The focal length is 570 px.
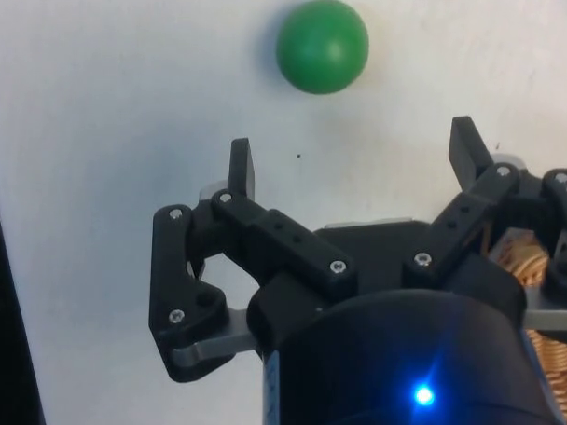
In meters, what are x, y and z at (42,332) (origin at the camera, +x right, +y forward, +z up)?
(-0.181, 0.428, -0.090)

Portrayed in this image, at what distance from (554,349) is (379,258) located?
32.4cm

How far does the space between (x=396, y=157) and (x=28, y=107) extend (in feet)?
0.689

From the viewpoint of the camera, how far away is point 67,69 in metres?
0.305

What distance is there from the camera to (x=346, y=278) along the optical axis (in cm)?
13.2

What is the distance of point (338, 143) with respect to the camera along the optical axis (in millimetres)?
328

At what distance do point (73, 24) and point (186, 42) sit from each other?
0.057 metres

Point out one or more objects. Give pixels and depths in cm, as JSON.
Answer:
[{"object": "green ball", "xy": [323, 45], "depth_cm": 25.3}]

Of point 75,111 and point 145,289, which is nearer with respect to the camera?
point 75,111

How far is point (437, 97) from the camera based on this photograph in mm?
310

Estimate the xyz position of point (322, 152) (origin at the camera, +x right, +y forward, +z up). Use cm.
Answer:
(2.3, 33.1, 3.5)

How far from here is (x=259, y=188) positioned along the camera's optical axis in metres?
0.347

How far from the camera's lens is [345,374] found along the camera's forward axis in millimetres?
106

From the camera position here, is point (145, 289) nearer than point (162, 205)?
No

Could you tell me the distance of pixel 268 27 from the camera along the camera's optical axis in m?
0.290

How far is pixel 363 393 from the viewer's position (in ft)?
0.334

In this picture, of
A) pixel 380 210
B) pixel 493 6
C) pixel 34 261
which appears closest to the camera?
pixel 493 6

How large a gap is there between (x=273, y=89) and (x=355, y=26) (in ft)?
0.217
